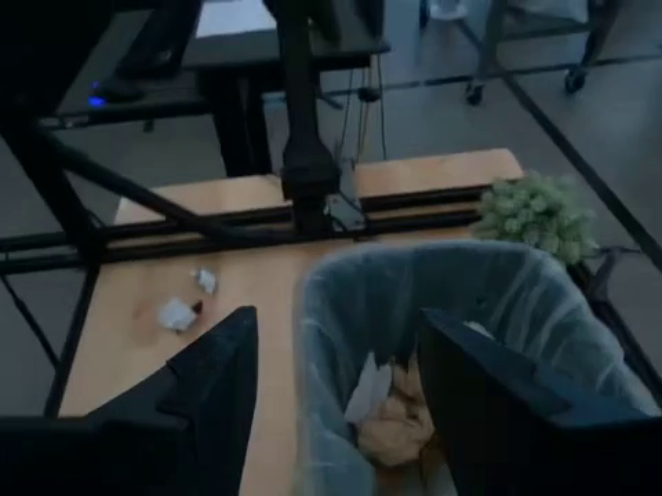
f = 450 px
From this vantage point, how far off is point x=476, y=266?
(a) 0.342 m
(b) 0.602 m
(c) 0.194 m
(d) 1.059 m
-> (a)
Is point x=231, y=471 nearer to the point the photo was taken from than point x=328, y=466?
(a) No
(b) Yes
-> (b)
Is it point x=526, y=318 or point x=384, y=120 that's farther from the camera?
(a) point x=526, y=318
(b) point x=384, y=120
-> (b)
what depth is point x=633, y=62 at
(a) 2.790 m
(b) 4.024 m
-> (a)
